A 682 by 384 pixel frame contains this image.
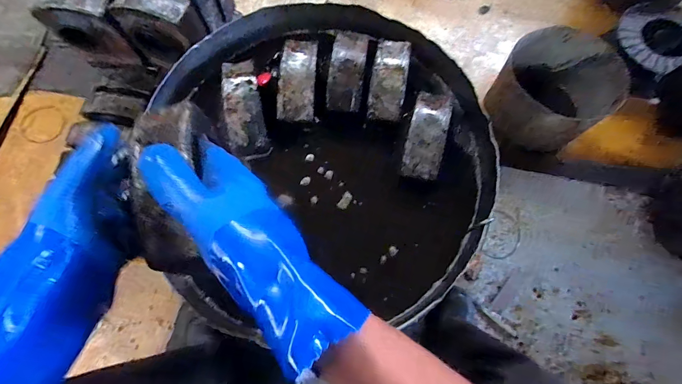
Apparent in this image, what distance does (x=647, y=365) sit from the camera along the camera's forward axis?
33.13 inches

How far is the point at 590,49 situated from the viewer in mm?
908

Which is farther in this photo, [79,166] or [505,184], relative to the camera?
[505,184]

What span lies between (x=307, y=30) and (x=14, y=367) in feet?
2.126

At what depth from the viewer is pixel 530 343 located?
0.853m

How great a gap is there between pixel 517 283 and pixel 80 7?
1.170 meters

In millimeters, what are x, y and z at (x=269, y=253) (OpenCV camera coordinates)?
(-48, 41, 228)

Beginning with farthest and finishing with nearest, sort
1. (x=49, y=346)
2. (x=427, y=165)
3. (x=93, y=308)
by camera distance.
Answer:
(x=427, y=165), (x=93, y=308), (x=49, y=346)

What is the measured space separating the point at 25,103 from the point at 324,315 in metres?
1.294

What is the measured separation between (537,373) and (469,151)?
0.367 metres

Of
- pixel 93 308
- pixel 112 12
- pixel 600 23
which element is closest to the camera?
pixel 93 308

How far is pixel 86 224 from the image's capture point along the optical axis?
0.882ft

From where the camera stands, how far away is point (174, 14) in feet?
2.208

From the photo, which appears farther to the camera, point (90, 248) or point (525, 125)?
point (525, 125)

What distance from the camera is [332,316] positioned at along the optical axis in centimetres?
20.8

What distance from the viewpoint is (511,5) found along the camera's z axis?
1.147 m

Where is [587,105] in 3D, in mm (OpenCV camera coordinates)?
(685, -239, 943)

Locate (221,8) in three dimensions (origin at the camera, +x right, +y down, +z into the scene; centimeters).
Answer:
(-28.4, -43.4, 80.5)

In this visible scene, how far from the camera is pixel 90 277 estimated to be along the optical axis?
27.7 cm

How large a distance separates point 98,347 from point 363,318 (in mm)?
901

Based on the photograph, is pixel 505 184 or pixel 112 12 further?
pixel 505 184

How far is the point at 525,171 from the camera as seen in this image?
0.893 m

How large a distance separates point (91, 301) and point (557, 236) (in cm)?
101.9
